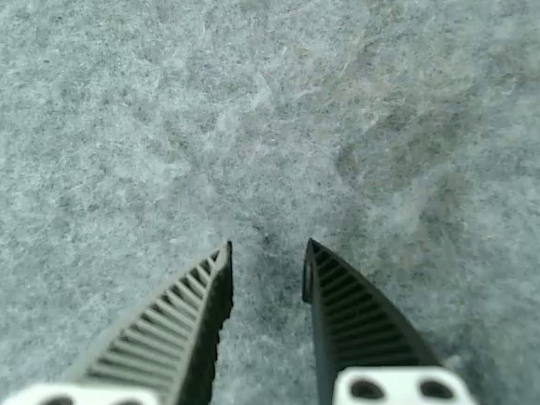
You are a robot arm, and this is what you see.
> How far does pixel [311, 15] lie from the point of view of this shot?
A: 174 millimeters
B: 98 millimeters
A
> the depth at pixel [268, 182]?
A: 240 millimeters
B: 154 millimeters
B
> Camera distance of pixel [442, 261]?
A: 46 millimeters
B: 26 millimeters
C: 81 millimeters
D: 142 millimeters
D
